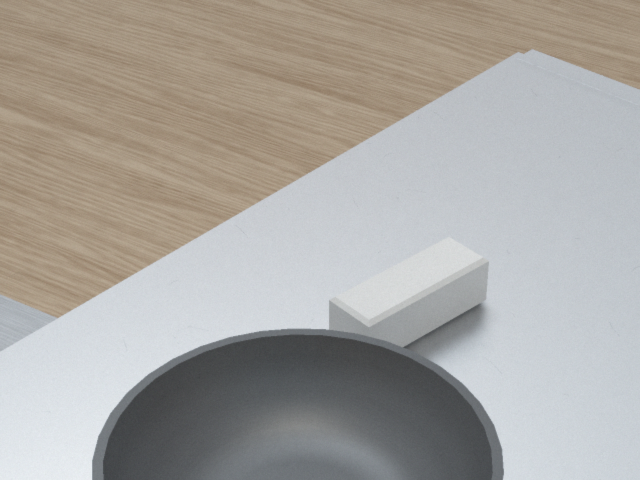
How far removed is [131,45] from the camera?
301.5 cm

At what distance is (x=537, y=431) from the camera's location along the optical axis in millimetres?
446

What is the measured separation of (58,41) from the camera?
303.1cm

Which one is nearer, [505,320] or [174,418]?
[174,418]

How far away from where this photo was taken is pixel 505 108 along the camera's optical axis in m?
0.609

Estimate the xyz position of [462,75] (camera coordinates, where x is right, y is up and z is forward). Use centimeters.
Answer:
(28.0, 32.3, 290.4)

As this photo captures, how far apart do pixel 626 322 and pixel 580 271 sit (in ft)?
0.102

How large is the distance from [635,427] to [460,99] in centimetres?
20.7

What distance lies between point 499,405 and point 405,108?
2.362 metres

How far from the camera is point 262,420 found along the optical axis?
1.442 ft

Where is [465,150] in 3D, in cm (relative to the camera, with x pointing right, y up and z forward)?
(5.7, 3.5, 58.1)

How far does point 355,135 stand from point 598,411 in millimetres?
2274

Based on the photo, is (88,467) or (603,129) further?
(603,129)

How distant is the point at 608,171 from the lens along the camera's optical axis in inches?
22.37

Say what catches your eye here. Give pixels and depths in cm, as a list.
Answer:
- block (413,295): 47.1 cm

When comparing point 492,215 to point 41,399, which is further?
point 492,215

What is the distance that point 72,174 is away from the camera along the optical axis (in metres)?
2.607

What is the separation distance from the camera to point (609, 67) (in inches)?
115.31
